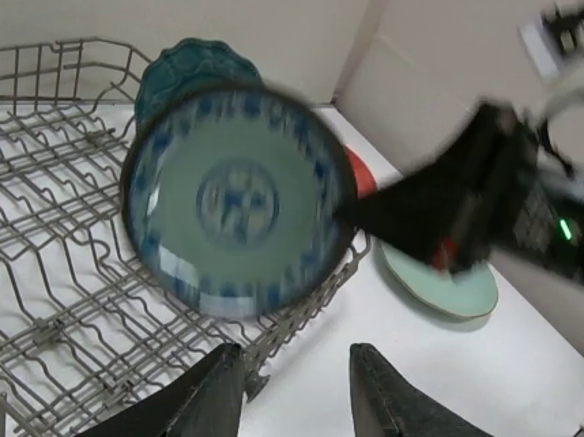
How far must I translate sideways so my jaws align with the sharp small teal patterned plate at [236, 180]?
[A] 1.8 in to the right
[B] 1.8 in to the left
B
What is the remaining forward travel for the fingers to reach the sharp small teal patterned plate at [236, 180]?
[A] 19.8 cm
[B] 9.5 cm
A
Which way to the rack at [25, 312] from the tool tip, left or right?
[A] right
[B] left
B
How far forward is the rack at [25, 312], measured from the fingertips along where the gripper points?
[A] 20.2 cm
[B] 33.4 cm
A
